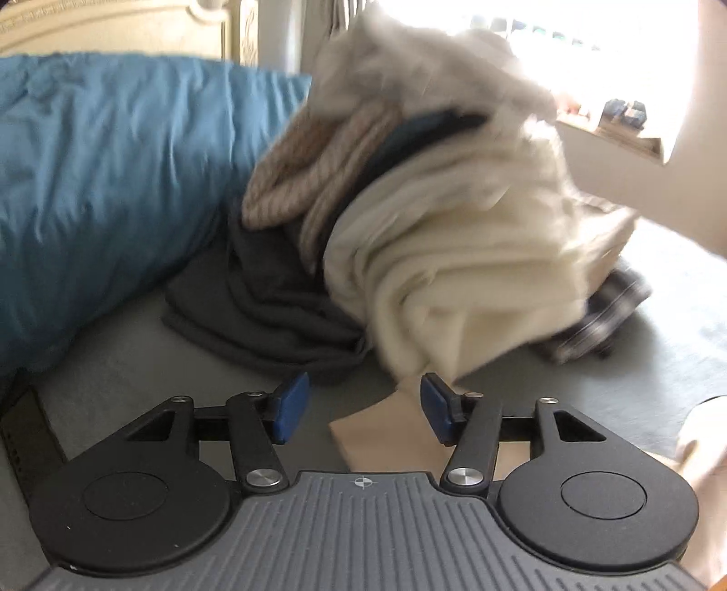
Input: depth from camera for the grey bed seen at column 113, row 363
Output: Around 278mm.
Input: What's the camera's distance to pixel column 483, row 353?
Output: Around 292mm.
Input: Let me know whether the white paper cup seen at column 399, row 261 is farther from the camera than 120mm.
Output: Can't see any white paper cup.
Input: I need to know: is the blue duvet seen at column 113, row 181 over 100mm from the camera?
Output: Yep.
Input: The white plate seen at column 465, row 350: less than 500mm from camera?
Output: Not found.
